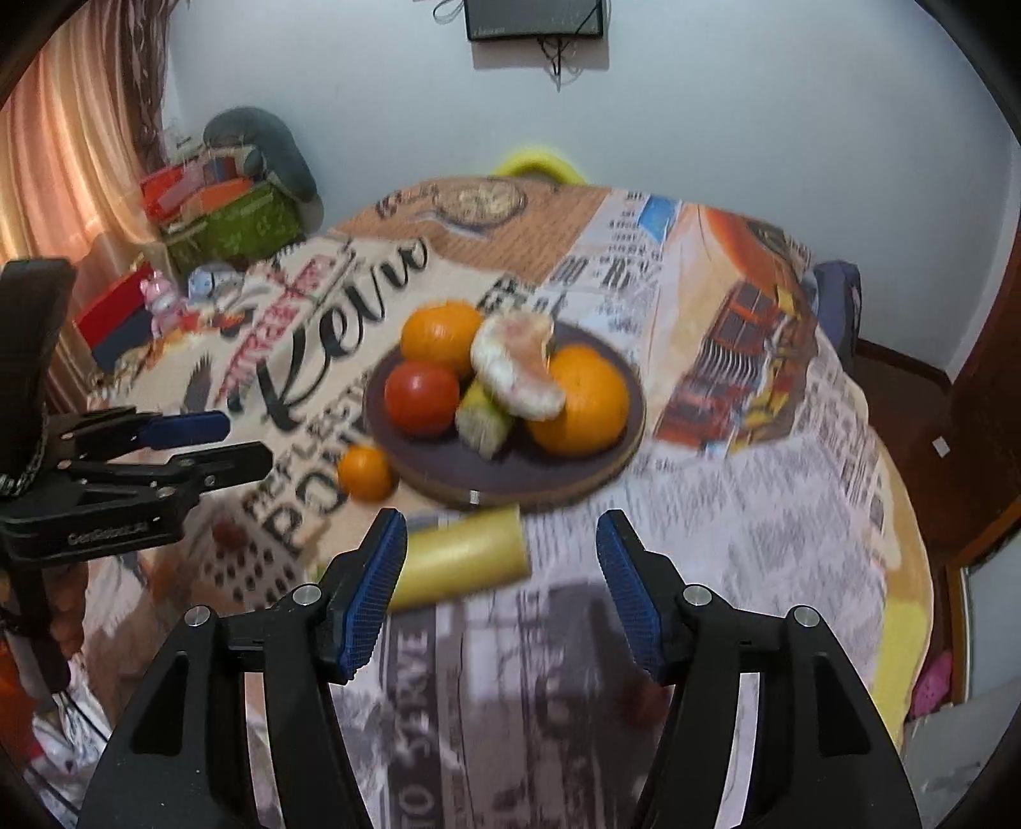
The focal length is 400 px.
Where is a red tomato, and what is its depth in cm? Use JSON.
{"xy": [420, 395], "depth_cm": 22.6}
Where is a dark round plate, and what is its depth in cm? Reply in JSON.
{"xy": [447, 465], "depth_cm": 23.5}
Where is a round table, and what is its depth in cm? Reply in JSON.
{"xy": [766, 511], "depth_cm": 20.1}
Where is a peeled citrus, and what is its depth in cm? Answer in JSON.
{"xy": [521, 370], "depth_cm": 21.2}
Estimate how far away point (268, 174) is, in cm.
110.6
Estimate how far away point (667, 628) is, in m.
0.067
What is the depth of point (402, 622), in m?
0.177
